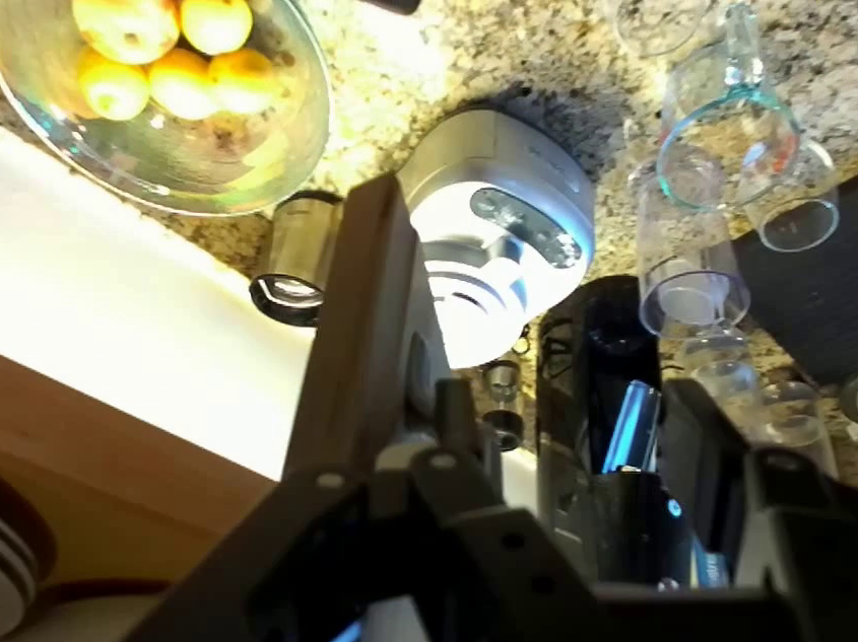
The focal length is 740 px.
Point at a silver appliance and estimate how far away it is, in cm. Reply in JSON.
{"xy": [496, 184], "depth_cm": 67.4}
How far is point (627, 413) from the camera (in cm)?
84.4
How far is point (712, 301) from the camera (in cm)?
72.9
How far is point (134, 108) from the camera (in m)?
0.690
